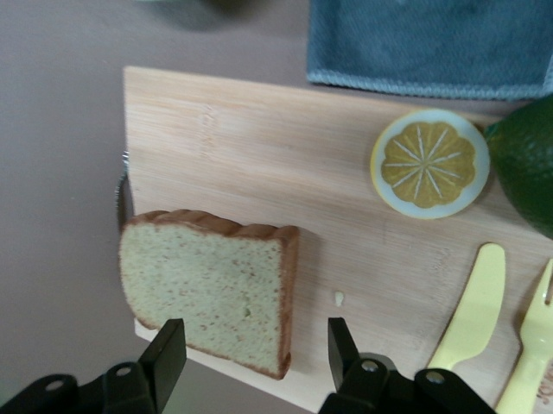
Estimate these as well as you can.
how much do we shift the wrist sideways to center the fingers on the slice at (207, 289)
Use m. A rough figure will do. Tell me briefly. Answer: I'd say 0.04 metres left.
